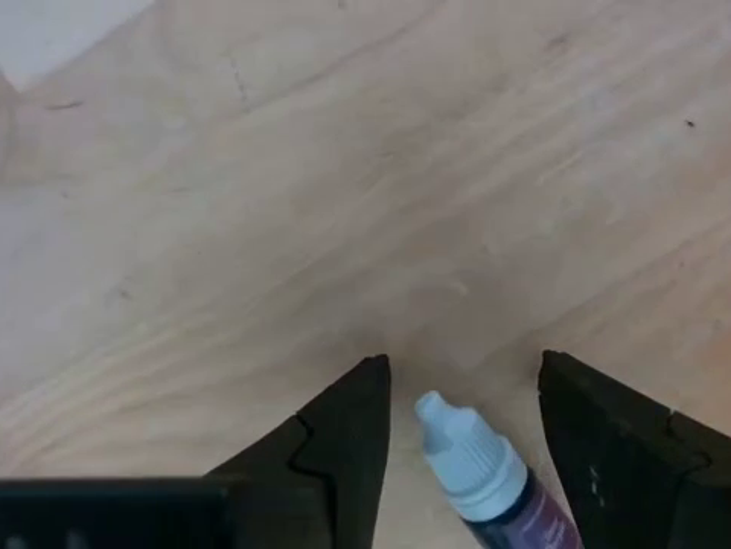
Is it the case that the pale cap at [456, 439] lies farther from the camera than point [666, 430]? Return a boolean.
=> true
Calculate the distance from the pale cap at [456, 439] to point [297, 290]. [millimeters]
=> Looks like 46mm.
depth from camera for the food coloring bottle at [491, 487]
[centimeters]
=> About 9.6cm.
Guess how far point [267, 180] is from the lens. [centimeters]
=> About 10.3cm from the camera.
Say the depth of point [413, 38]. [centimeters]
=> It's about 9.4cm away.
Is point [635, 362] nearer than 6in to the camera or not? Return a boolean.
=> true
